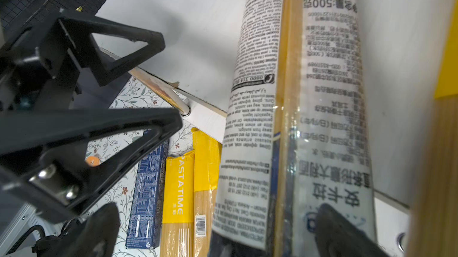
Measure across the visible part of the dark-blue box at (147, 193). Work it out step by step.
Physical size ≈ 7.5 cm
Edge pixels: (134, 192), (163, 195)
Size in the image = sqrt((163 - 134)^2 + (195 - 192)^2) = 29 px
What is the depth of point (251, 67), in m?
0.14
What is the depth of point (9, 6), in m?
0.45
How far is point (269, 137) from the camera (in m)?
0.11
